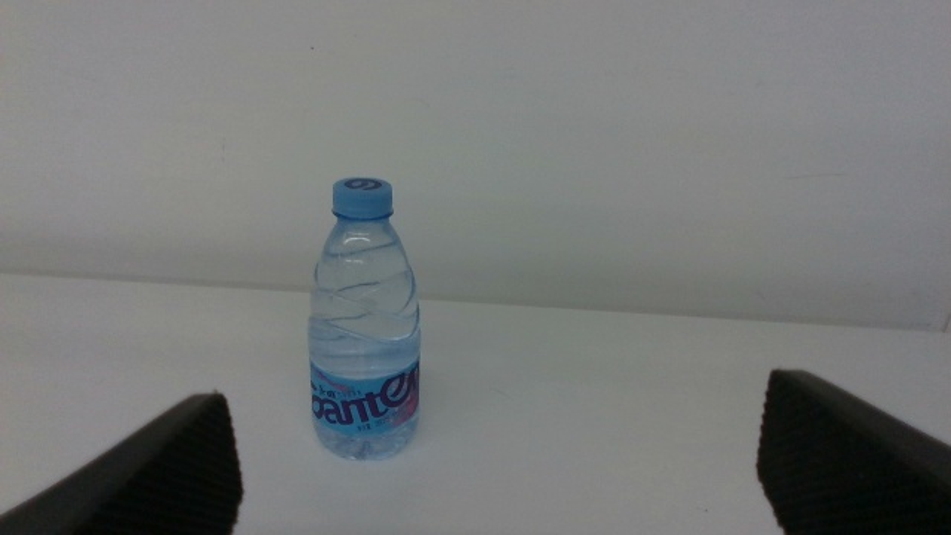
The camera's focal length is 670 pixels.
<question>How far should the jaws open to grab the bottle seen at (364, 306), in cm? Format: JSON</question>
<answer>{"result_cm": 6.0}</answer>
